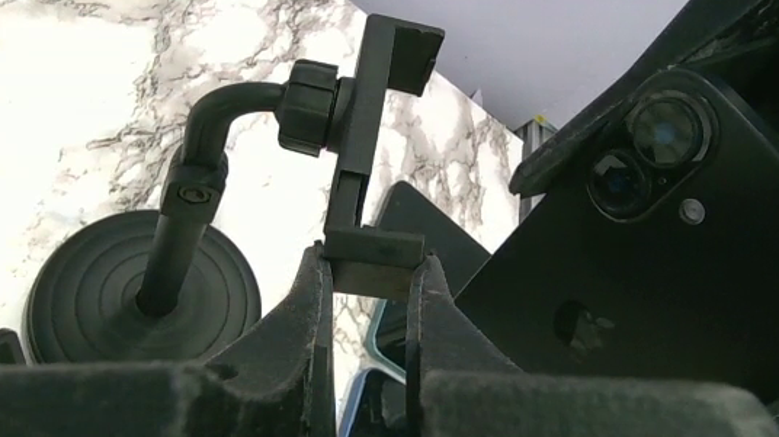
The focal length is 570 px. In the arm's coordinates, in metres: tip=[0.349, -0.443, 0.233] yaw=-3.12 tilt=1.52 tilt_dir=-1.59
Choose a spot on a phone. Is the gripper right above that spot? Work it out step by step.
Phone: pixel (686, 251)
Going straight down, the gripper lands at: (130, 428)
Error right in the picture ≈ 0.042 m
Error up in the picture ≈ -0.007 m (measured parallel to the ground, though from here the point appears above the landing spot)
Picture right, in the arm's axes = (cos(yaw), sin(yaw)) = (cos(-3.12), sin(-3.12)) = (-1.000, -0.022)
Picture up, in the arm's axes = (-sin(yaw), cos(yaw)) = (0.022, -1.000)
Move = error right * picture right + error up * picture up = 0.042 * (-1.000, -0.022) + (-0.007) * (0.022, -1.000) = (-0.042, 0.006) m
Goal = tip + move = (0.349, -0.443) + (-0.042, 0.006) = (0.307, -0.437) m
Distance to move = sqrt((-0.042)^2 + 0.006^2) = 0.042 m
Lined up (within 0.02 m)? 0.042 >= 0.02, so no
